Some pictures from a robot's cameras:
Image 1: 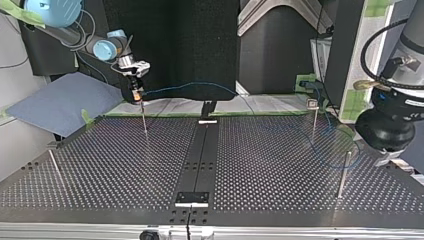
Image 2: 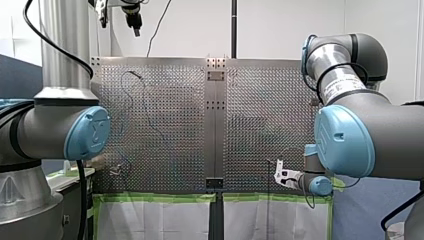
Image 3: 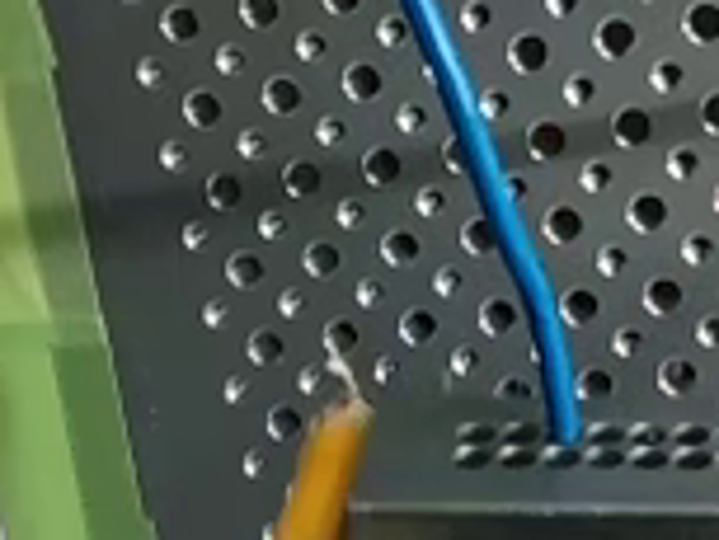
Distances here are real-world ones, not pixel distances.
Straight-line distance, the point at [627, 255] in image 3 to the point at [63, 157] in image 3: 5.5 in.
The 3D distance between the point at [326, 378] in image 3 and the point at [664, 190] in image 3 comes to 3.8 in.
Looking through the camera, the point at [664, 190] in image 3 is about 12.3 in away.
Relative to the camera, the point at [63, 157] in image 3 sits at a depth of 14.1 in.
